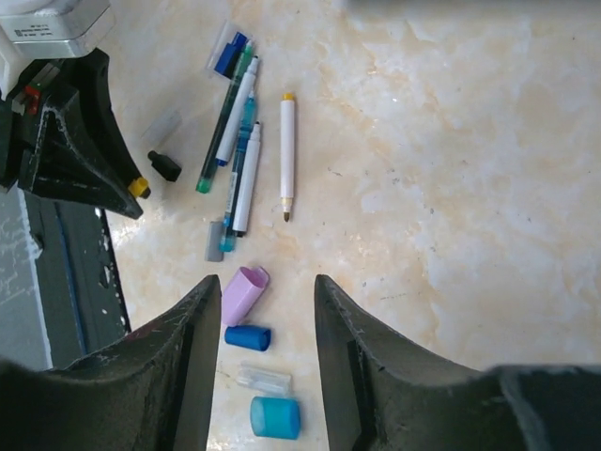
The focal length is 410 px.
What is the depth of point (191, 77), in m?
0.338
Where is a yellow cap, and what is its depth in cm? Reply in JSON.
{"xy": [139, 185], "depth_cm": 32.5}
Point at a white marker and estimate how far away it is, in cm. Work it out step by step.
Location: (253, 150)
Endpoints: (238, 235), (257, 122)
Apparent size = √((257 - 238)² + (235 - 122)²) = 115 px
Real size ≈ 8.3 cm
Depth = focal length × real size / apparent size = 410 × 8.3 / 115 = 29.6 cm
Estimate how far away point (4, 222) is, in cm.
47.4
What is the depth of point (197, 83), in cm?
33.4
